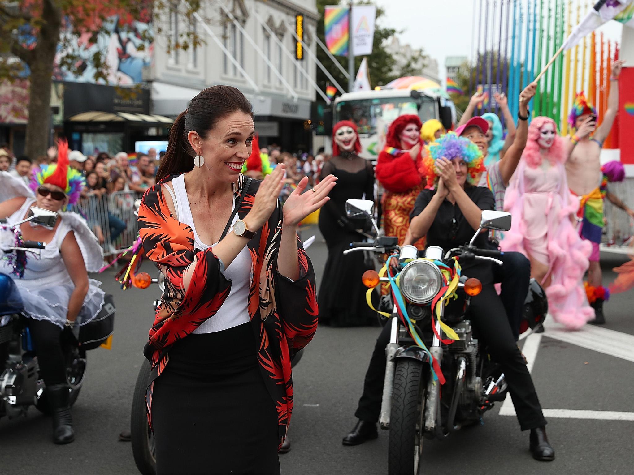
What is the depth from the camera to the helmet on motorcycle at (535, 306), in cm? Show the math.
Edges: (534, 278), (525, 332)
Physical size across the line of sight: about 34.4 cm
Size in the image = sqrt((534 - 525)^2 + (332 - 278)^2) = 55 px
Focal length: about 790 px
Depth = focal length * physical size / size in the image = 790 * 34.4 / 55 = 494.1 cm
